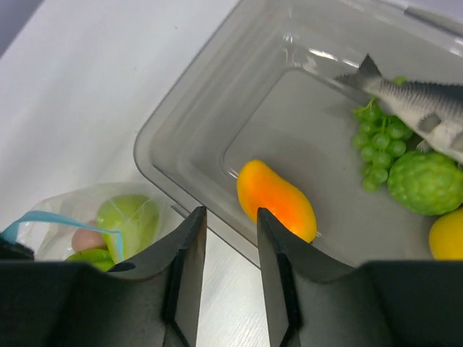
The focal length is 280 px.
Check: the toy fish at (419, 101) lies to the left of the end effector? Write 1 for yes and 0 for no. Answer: 0
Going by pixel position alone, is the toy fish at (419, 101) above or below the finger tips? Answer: above
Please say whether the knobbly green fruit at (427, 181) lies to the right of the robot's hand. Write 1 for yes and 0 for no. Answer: 1
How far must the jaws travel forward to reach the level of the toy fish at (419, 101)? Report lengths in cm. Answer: 16.0
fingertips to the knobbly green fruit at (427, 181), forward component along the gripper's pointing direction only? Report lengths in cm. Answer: 9.4
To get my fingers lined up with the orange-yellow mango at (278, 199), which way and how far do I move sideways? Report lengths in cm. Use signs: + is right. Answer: 5.0
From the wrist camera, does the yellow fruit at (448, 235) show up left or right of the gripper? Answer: right
